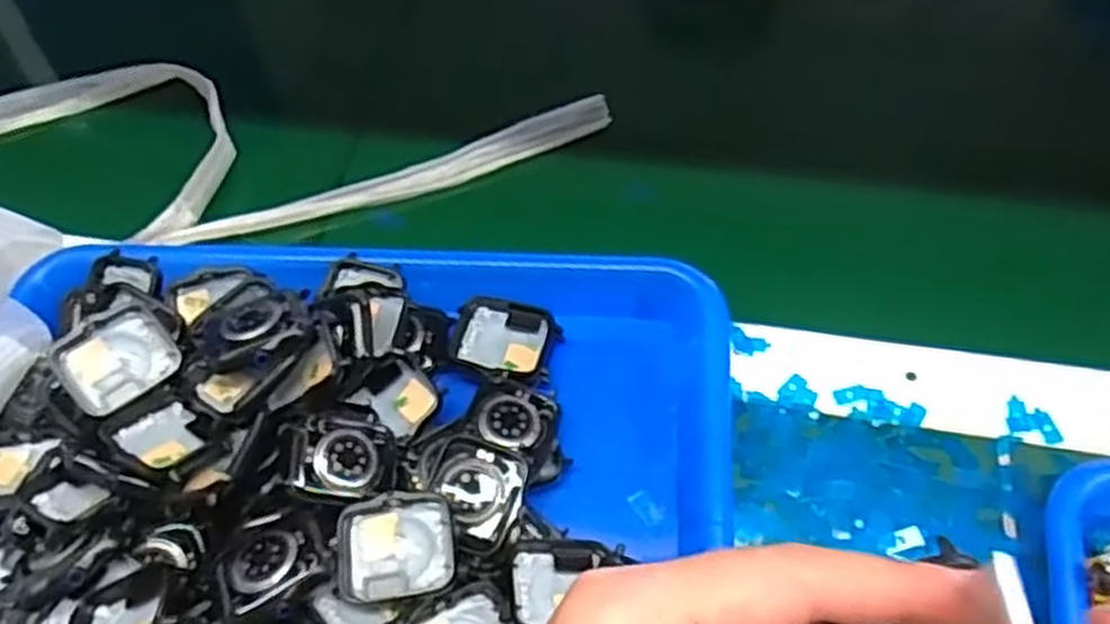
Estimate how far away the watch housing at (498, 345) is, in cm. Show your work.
Opposite edges: (456, 321), (560, 342)
Real span ≈ 4.8 cm
Span in the image = √((560 - 456)² + (342 - 321)²) = 106 px
Focal length ≈ 900 px
Depth = focal length · real span / span in the image = 900 · 4.8 / 106 = 40.8 cm
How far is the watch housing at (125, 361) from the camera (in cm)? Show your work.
Opposite edges: (64, 389), (165, 326)
Real span ≈ 4.9 cm
Span in the image = √((165 - 64)² + (389 - 326)²) = 119 px
Depth = focal length · real span / span in the image = 900 · 4.9 / 119 = 37.1 cm
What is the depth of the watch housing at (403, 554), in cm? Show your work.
Opposite edges: (336, 547), (454, 547)
Real span ≈ 4.4 cm
Span in the image = 454 - 336 = 118 px
Depth = focal length · real span / span in the image = 900 · 4.4 / 118 = 33.6 cm
